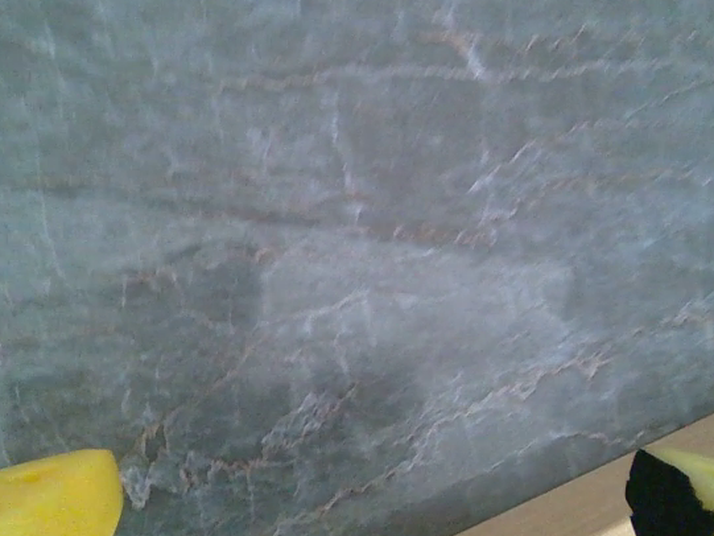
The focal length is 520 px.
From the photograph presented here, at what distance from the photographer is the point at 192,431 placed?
0.12 meters

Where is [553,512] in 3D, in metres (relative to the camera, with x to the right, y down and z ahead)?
(0.053, 0.066, 0.137)

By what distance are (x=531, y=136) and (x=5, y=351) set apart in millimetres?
141

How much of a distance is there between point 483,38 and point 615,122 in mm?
49

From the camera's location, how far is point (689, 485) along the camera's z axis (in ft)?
0.24

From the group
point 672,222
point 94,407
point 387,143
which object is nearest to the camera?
point 94,407

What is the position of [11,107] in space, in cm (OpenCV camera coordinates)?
(-7.3, -3.4, 11.1)

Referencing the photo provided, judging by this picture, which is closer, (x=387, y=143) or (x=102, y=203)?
(x=102, y=203)

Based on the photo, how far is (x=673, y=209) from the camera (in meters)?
0.16

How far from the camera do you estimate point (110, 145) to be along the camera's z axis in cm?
11.6

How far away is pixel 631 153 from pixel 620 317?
1.99 inches

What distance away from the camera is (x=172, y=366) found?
0.387ft

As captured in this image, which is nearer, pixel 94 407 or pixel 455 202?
pixel 94 407

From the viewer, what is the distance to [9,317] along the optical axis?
4.29 inches

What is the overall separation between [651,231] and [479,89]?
71 mm

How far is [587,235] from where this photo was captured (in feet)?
0.50

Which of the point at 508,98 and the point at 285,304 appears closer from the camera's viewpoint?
the point at 285,304

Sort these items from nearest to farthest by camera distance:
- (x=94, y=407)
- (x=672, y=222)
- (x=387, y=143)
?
(x=94, y=407) → (x=387, y=143) → (x=672, y=222)

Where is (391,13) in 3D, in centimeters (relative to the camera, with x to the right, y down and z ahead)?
(0.9, -6.6, 13.7)

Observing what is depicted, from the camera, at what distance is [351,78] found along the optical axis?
0.13m

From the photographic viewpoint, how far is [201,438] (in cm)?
11.9

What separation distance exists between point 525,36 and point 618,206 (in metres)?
0.06

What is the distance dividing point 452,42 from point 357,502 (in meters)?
0.12
